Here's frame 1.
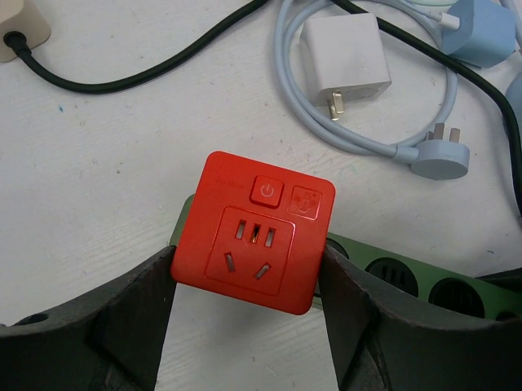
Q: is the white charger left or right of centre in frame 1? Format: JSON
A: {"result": "right"}
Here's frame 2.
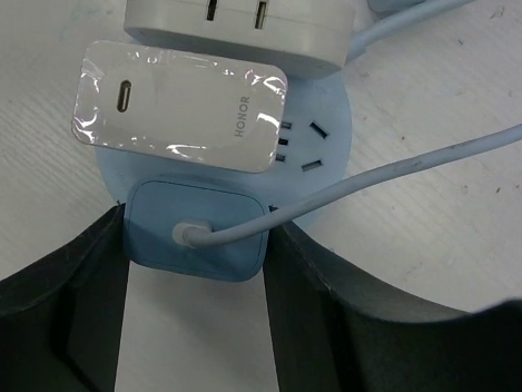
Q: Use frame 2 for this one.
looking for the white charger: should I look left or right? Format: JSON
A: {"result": "left"}
